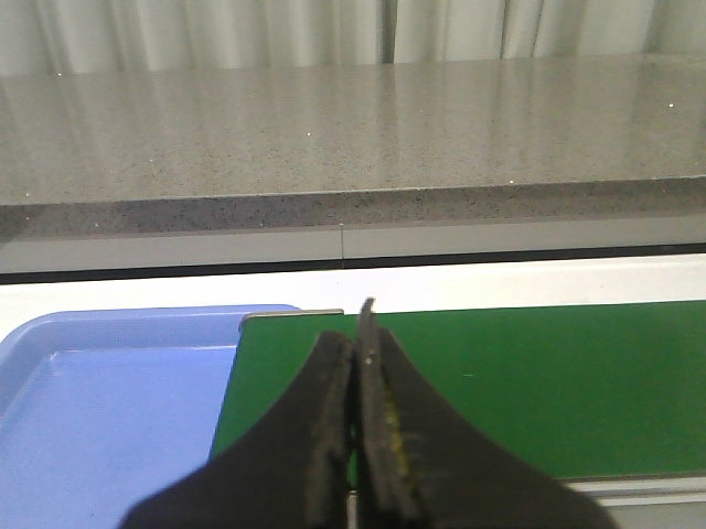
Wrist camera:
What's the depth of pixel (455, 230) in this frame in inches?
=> It's about 22.7 inches away.
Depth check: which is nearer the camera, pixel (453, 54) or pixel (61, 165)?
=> It's pixel (61, 165).
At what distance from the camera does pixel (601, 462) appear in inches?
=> I'd say 11.6 inches.
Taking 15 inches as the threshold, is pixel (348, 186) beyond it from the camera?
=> yes
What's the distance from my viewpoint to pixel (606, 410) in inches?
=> Approximately 12.8 inches.
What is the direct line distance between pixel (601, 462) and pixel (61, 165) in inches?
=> They're about 24.7 inches apart.
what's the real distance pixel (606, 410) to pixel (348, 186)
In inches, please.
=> My estimate is 12.8 inches.
